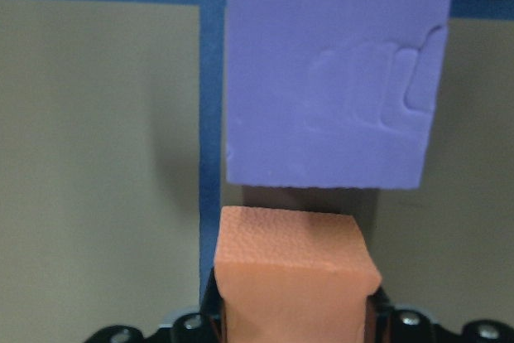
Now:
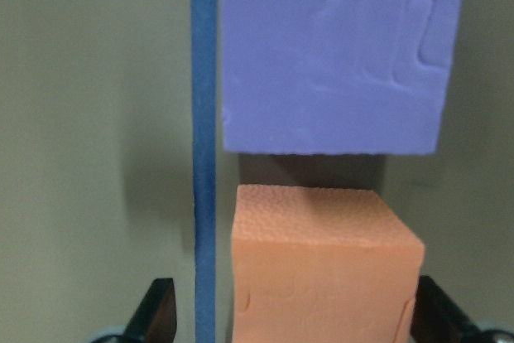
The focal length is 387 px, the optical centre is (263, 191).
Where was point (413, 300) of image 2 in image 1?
moved
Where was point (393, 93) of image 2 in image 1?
[381, 134]
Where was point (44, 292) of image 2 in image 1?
[59, 298]
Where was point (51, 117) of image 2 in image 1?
[69, 138]
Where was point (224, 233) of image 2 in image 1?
hidden
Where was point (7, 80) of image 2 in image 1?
[29, 104]
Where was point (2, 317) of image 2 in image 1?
[20, 320]
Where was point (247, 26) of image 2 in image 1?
[249, 73]
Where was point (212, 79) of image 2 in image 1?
[218, 105]
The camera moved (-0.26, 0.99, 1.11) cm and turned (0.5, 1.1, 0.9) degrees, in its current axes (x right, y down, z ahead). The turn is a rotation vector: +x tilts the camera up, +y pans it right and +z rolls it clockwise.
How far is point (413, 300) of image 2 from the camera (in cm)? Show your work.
Match in image 1: it moved, so can't triangulate
Estimated depth ≈ 12.1 cm
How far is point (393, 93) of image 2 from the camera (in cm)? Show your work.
Match in image 1: (381, 134)
Lens distortion: small
Without the rotation = (381, 134) rotated by (-0.5, -1.1, -0.9) degrees = (372, 136)
Shift in y = 136 - 93 = 43 px
Pixels from centre = 136 - 191 = -55 px
Depth = (focal length × move down - pixels from centre × move ahead) / shift = (387 × 0.99 - (-55) × 1.11) / 43 = (383.13 - (-61.05)) / 43 = 444.18 / 43 = 10.3 cm
